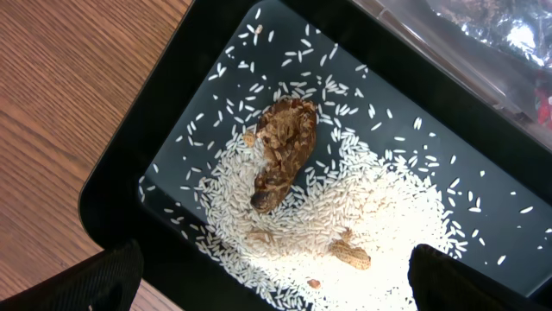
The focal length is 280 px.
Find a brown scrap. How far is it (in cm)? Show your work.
Location: (280, 151)
Opposite edges: (280, 202), (288, 99)
Span in pixels = √((288 − 280)² + (202 − 99)²) = 103 px
Physical span ≈ 5.8 cm
Depth = focal length × physical span / span in pixels = 280 × 5.8 / 103 = 15.8 cm
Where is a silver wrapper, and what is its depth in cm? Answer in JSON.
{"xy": [483, 21], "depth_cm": 13.1}
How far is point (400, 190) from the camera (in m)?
0.172
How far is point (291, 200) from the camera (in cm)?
18.2
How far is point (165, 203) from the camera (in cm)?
19.6
